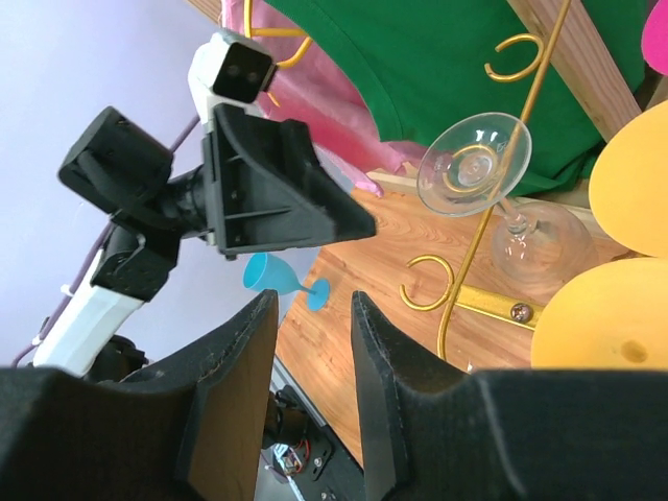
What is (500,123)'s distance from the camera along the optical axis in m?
0.227

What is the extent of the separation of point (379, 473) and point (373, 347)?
0.027m

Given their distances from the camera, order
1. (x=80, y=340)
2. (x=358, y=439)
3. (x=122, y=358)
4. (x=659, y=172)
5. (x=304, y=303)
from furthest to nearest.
(x=304, y=303)
(x=358, y=439)
(x=122, y=358)
(x=80, y=340)
(x=659, y=172)

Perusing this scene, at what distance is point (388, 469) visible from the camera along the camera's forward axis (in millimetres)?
66

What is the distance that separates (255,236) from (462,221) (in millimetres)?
480

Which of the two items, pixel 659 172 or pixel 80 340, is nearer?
pixel 659 172

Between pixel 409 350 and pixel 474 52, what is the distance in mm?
377

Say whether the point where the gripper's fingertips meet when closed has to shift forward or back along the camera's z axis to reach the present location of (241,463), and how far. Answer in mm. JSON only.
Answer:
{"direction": "back", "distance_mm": 59}

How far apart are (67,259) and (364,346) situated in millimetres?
850

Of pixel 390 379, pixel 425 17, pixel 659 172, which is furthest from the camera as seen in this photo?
pixel 425 17

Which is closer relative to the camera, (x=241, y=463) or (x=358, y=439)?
(x=241, y=463)

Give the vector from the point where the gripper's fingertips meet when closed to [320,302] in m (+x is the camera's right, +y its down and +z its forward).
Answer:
(-0.015, 0.098, 0.731)

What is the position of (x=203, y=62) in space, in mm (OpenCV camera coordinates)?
(-93, -135, 294)

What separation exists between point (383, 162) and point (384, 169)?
13mm

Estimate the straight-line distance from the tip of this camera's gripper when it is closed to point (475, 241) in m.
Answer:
0.113

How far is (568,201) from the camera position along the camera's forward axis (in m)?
0.512

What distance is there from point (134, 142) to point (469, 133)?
0.244 m

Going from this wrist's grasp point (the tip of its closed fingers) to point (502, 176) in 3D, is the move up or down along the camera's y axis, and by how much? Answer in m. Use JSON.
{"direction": "up", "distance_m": 0.057}

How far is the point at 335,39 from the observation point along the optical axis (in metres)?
0.347

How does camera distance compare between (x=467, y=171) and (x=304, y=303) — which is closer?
(x=467, y=171)

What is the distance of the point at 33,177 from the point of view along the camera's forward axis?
2.326 ft

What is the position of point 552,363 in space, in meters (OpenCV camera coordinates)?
(0.094, 0.049, 0.170)

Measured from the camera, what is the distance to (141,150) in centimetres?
31.5

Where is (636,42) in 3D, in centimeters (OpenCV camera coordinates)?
(31.3, -21.1, 41.3)

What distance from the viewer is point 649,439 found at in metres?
0.030

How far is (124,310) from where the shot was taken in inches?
15.85

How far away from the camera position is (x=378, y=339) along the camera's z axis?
0.317 ft
